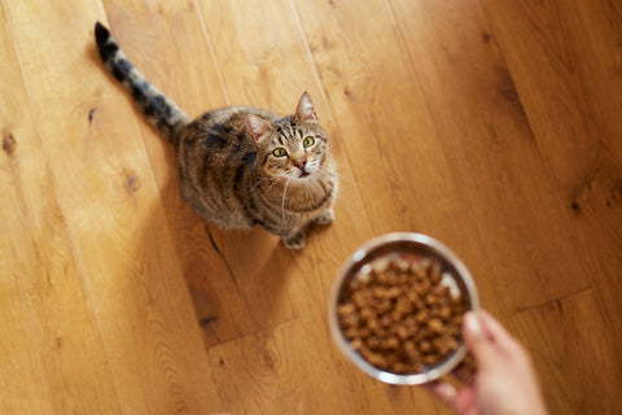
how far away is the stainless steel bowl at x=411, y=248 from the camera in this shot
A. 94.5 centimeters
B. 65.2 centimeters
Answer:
B.
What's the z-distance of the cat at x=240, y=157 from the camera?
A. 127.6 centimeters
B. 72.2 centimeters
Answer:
B.
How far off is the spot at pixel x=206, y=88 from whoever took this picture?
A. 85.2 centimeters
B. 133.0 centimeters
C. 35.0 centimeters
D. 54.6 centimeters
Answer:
A.
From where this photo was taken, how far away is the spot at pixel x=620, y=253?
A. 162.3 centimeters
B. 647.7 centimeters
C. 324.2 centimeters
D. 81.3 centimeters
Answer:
D.
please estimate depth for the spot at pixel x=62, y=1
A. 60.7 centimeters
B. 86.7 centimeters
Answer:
B.
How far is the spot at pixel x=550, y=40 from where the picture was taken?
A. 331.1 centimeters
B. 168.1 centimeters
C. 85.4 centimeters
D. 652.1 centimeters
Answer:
C.
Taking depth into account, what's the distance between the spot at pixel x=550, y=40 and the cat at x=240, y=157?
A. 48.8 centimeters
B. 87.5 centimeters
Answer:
A.
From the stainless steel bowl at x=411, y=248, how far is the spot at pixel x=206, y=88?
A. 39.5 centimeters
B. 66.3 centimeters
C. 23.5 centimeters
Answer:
A.
